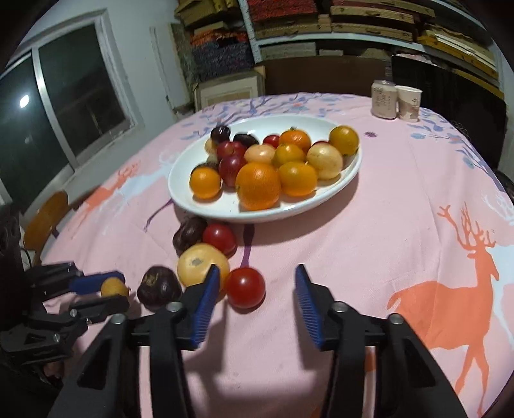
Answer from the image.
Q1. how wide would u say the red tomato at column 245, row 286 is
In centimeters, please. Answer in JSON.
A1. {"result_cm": 2.9}

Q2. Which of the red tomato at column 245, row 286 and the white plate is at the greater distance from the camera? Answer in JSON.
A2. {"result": "white plate"}

